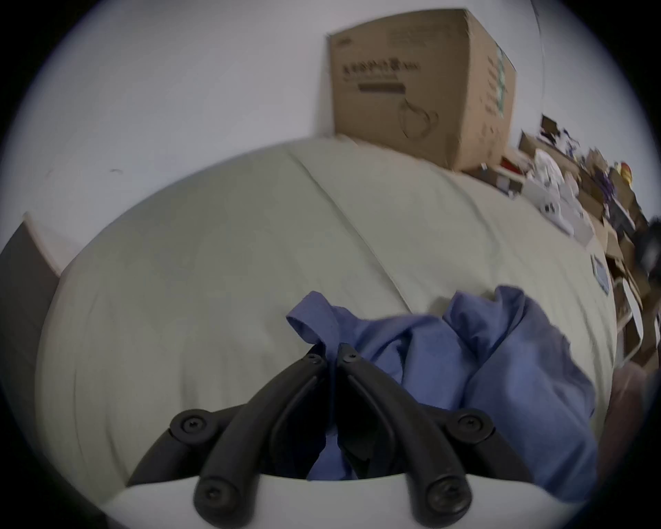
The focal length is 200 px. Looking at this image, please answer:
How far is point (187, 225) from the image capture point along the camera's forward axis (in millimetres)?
270

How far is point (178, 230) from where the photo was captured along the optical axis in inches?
10.35

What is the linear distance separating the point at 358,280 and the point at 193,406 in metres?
0.186

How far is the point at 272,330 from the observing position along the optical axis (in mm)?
152

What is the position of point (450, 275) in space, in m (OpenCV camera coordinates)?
(0.129, 0.010, 0.186)

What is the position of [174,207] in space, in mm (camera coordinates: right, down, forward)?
(-344, -126, 329)

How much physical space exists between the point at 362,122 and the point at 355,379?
0.792 meters

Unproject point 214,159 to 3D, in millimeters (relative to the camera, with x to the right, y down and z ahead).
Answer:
(-435, -396, 582)

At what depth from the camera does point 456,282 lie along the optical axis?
0.179 metres

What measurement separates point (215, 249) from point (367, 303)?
0.639 ft

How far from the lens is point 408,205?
28.2 centimetres

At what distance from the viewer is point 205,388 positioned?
114mm

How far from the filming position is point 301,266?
19.9cm

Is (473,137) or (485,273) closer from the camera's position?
(485,273)

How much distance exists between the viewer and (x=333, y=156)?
18.35 inches

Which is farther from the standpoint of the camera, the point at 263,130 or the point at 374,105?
the point at 263,130

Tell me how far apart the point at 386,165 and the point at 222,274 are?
416 mm

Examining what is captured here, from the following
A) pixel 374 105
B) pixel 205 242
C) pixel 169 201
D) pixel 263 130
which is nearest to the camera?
pixel 205 242

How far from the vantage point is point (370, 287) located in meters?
0.179

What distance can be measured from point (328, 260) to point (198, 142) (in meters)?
0.711

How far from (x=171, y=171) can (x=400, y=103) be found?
807mm

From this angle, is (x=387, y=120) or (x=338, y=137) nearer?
(x=387, y=120)

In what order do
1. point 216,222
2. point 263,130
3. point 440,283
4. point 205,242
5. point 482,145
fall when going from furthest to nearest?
point 263,130 > point 482,145 > point 216,222 > point 205,242 > point 440,283
